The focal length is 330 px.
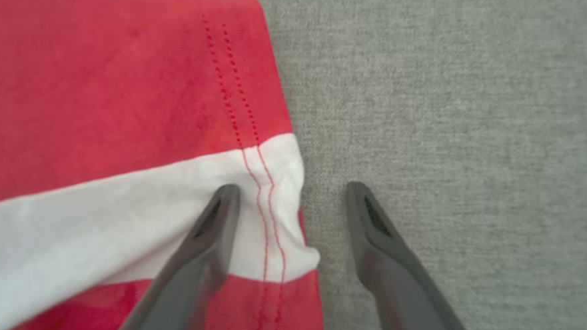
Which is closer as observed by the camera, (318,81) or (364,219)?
(364,219)

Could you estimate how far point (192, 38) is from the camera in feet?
0.333

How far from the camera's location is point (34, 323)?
90mm

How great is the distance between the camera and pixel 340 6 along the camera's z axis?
116 mm

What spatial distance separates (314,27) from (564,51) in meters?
0.080

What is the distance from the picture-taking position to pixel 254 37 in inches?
4.17

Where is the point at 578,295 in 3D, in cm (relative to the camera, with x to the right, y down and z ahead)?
(7.5, 3.4, 8.7)

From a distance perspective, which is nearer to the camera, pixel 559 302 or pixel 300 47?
pixel 559 302

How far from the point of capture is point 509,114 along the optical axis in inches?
3.97

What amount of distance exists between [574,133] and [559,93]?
13mm

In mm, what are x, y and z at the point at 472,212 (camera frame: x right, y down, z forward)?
(50, 13, 94)

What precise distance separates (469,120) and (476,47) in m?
0.026

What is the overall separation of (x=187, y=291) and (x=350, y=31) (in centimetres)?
9.4

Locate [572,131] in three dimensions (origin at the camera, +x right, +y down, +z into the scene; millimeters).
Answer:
(82, -10, 98)

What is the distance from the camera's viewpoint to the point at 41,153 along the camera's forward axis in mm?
91

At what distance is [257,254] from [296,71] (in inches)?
2.36

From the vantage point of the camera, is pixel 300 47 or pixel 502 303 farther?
pixel 300 47

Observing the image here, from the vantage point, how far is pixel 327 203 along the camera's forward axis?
0.318ft

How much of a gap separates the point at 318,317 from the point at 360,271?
0.059 ft

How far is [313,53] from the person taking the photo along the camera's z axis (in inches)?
4.37

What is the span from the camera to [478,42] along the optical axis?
0.108 meters
